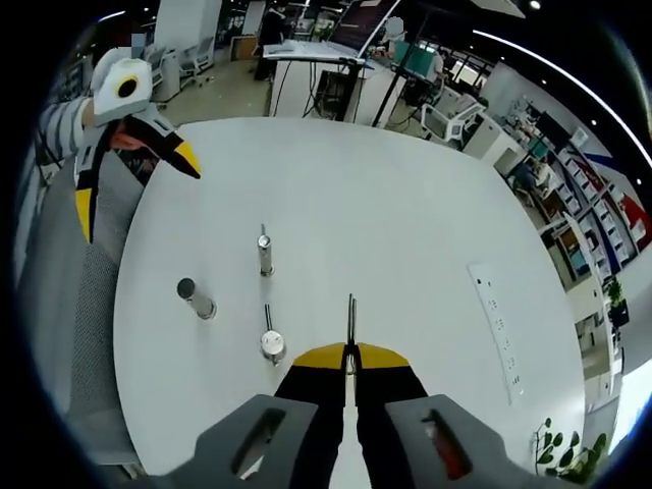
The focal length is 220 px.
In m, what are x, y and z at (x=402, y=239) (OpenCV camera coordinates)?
(0.100, -0.015, 0.335)

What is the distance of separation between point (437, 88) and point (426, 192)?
399.0 cm

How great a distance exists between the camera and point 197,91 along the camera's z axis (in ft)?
6.685

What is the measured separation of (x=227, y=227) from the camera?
262mm

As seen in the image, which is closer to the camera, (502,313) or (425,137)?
(502,313)

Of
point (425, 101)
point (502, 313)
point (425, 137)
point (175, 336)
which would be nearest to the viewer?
point (175, 336)

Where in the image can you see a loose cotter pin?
[349, 321]

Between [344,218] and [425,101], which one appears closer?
[344,218]

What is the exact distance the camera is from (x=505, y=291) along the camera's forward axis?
13.80 inches

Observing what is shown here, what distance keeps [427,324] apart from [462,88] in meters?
5.712

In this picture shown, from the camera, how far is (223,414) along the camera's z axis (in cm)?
14.8

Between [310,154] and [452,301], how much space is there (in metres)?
0.367

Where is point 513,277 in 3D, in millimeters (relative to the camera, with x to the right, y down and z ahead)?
(410, 66, 384)

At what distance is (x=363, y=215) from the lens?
0.338 meters

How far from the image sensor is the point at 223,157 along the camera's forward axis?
0.330m

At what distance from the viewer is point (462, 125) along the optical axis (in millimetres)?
1722

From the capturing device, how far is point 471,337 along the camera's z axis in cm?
27.2

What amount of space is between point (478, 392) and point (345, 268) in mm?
287
